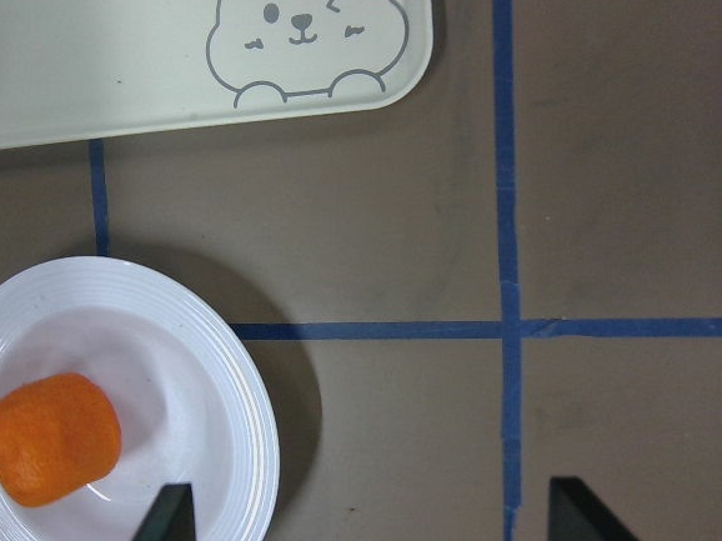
Does the right side of the frame lie nearer to the tray at (31, 64) than the left side does?

No

From the camera's perspective, if the gripper moves sideways to knock the orange at (51, 434) aside, is the gripper side closest to the orange at (51, 434) its left or right?

Left

